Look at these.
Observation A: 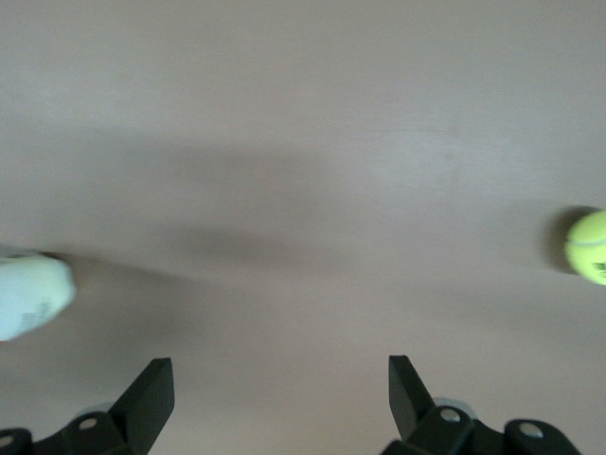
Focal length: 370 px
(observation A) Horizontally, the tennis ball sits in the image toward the right.
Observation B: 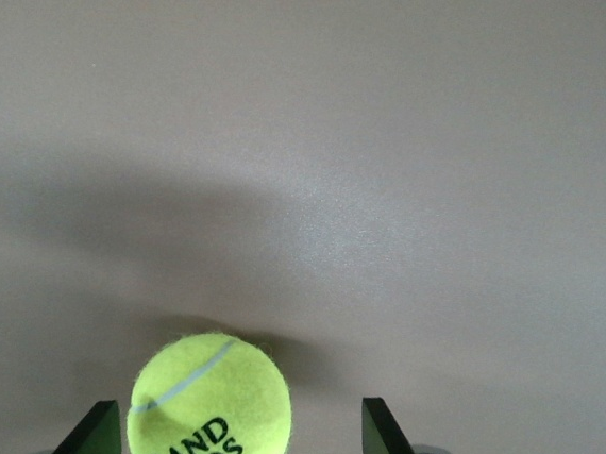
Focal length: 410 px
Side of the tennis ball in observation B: left.
